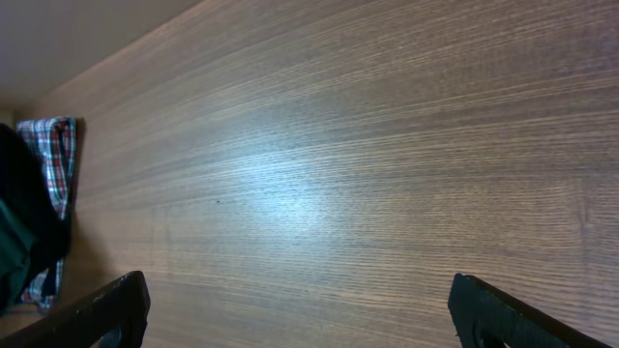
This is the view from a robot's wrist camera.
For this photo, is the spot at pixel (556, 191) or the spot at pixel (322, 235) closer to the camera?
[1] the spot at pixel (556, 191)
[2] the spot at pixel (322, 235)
[1]
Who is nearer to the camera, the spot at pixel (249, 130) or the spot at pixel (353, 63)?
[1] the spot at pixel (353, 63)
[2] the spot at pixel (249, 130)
[1]
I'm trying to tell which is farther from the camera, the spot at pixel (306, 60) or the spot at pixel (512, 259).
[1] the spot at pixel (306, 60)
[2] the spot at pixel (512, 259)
[1]
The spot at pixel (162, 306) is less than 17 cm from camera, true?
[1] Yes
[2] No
[2]
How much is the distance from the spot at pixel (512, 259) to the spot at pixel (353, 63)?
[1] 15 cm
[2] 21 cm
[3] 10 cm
[2]
